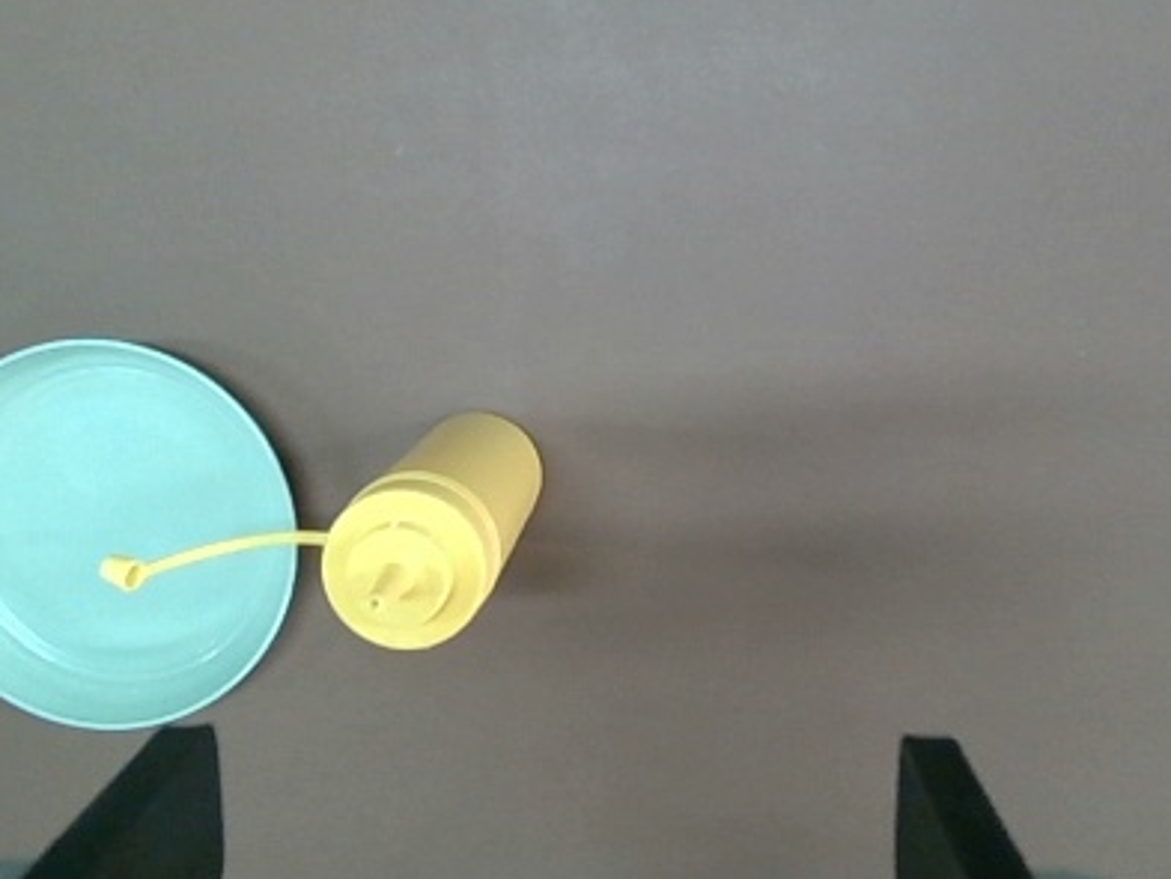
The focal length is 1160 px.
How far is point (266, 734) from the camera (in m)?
0.602
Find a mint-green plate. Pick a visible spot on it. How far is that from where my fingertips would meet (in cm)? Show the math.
Where the fingertips would meet: pixel (568, 764), depth ≈ 16.4 cm
Mint-green plate: pixel (84, 451), depth ≈ 57.9 cm
Ahead = object depth − fingertip depth = 57.9 − 16.4 = 41.5 cm
Right of the fingertips ≈ -27.2 cm
Down from the fingertips ≈ -0.6 cm
Straight-line distance = √(ahead² + right² + down²) = √(41.5² + (-27.2)² + (-0.6)²) = 49.6 cm
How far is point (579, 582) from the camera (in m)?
0.587
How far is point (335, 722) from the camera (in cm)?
60.0
